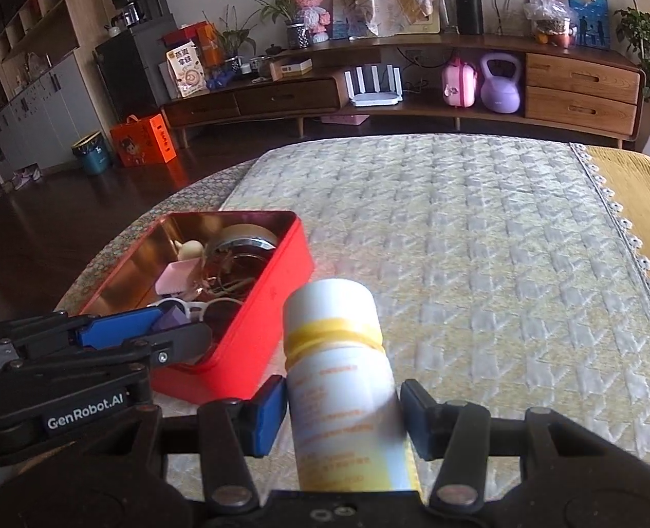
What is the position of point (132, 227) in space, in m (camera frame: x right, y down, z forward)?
(-0.318, -0.065, 0.576)

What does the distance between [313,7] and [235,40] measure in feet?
1.877

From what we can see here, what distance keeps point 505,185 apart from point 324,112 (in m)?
1.493

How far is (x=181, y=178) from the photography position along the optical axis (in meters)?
1.926

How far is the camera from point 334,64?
5.640ft

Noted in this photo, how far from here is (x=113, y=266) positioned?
0.499 m

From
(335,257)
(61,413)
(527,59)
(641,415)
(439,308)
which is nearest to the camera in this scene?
(61,413)

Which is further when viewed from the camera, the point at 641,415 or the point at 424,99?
the point at 424,99

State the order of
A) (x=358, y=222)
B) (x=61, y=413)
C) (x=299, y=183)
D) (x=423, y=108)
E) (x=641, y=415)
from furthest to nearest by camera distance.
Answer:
(x=423, y=108) → (x=299, y=183) → (x=358, y=222) → (x=641, y=415) → (x=61, y=413)

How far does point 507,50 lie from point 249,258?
1.514 meters

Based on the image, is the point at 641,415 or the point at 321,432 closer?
the point at 321,432

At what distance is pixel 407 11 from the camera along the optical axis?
146.2 cm

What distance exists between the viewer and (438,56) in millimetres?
1647

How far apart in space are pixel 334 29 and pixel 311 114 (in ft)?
1.623

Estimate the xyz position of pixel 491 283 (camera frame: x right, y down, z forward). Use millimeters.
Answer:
(152, 16, 326)

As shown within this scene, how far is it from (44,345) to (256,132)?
2.144m

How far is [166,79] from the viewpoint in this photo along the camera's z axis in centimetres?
200.8

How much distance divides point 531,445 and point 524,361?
222 millimetres

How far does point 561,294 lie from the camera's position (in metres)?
0.298

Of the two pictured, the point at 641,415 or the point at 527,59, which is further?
the point at 527,59

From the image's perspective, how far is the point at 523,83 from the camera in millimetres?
1310

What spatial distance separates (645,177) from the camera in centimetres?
41.1

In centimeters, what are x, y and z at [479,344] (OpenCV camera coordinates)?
(12.2, 6.2, 28.1)
